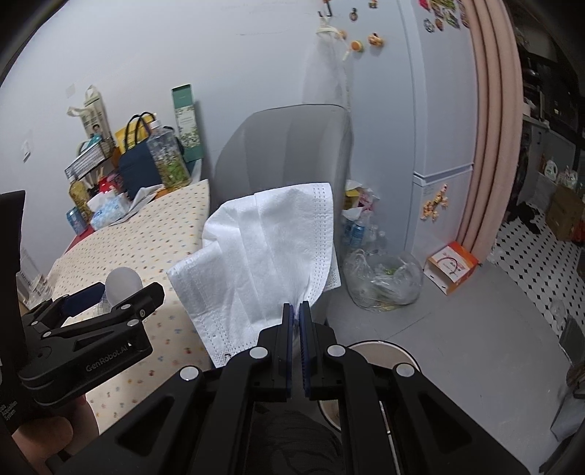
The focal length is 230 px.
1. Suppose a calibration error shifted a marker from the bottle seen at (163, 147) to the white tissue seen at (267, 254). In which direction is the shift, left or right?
right
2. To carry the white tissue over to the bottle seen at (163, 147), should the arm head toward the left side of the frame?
yes
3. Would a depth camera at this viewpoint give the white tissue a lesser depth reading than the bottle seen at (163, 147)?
yes
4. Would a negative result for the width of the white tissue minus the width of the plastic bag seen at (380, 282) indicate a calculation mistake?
no
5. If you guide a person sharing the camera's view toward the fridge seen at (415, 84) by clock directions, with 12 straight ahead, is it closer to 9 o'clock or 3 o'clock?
3 o'clock
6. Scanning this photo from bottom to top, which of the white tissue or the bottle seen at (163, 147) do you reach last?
the bottle
